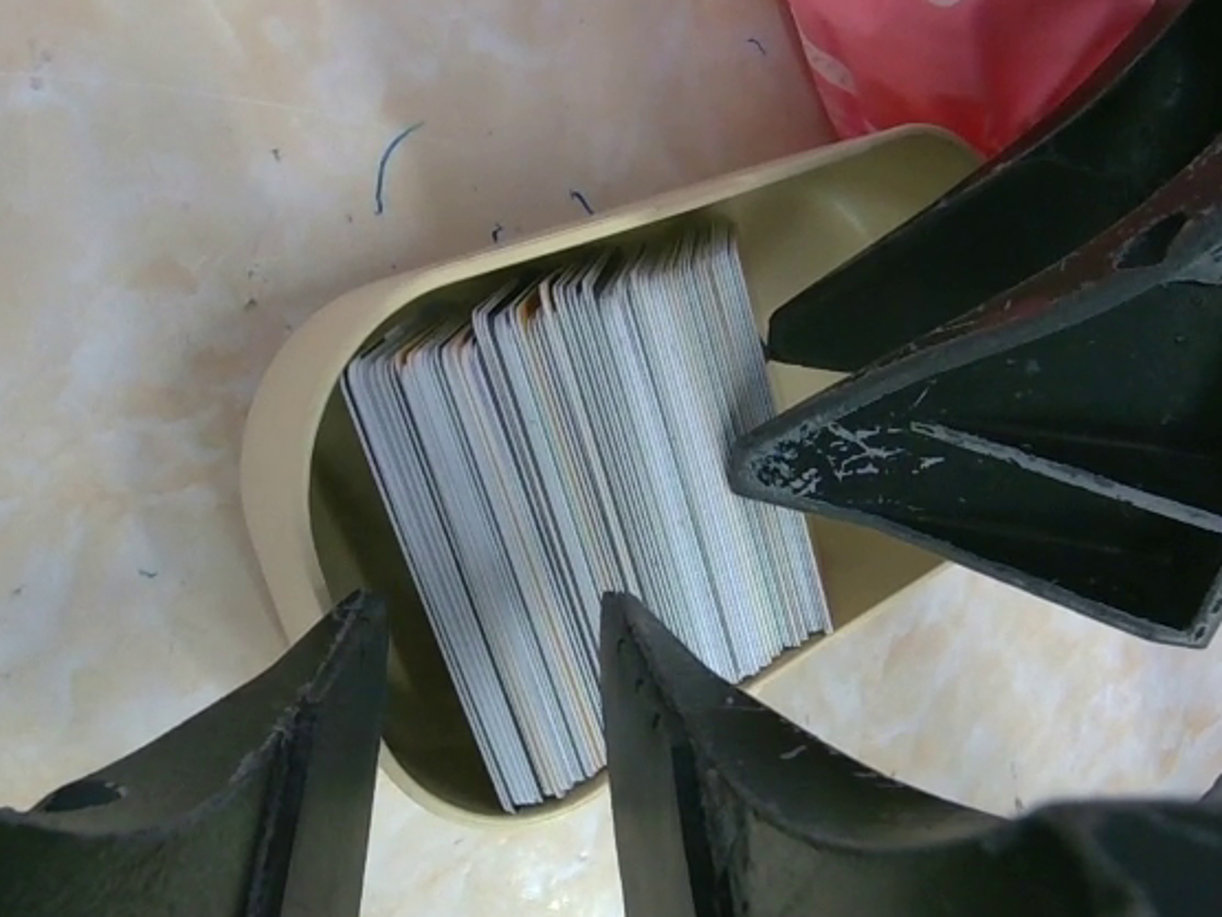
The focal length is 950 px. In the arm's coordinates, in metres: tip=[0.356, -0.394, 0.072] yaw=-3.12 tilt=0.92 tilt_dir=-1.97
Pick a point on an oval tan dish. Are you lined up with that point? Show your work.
Oval tan dish: pixel (820, 201)
Going straight down, the gripper lands at: (460, 605)
Gap right in the image ≈ 0.114 m
Gap up in the image ≈ 0.087 m
Image right, in the arm's axes = (cos(yaw), sin(yaw)) = (cos(-3.12), sin(-3.12)) = (-1.000, -0.022)
Image up, in the arm's axes = (-sin(yaw), cos(yaw)) = (0.022, -1.000)
Move = gap right · image right + gap up · image up = 0.114 · (-1.000, -0.022) + 0.087 · (0.022, -1.000) = (-0.112, -0.090) m
Target = tip + move = (0.356, -0.394) + (-0.112, -0.090) = (0.244, -0.484) m
Distance to move = √((-0.112)² + (-0.090)²) = 0.144 m
Lined up (within 0.02 m)? 0.144 ≥ 0.02, so no
